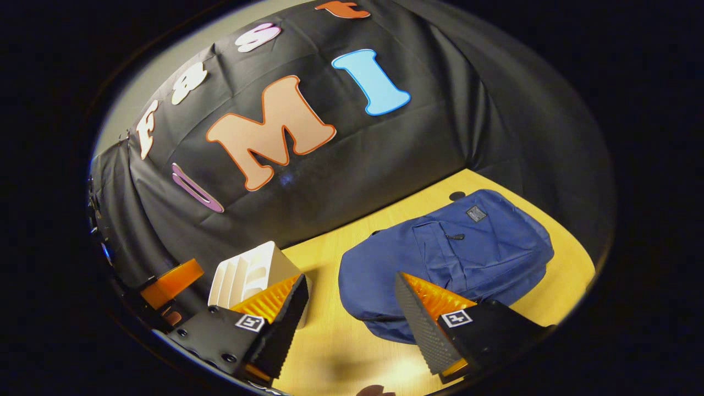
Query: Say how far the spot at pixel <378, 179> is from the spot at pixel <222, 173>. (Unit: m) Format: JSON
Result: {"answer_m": 0.610}
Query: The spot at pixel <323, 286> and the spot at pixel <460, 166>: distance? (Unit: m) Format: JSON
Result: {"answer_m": 0.807}
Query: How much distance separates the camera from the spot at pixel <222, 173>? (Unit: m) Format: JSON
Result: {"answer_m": 0.531}
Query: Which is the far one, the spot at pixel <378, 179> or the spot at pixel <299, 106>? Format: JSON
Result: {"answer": "spot at pixel <378, 179>"}
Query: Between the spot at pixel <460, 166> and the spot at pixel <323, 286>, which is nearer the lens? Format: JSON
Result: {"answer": "spot at pixel <323, 286>"}
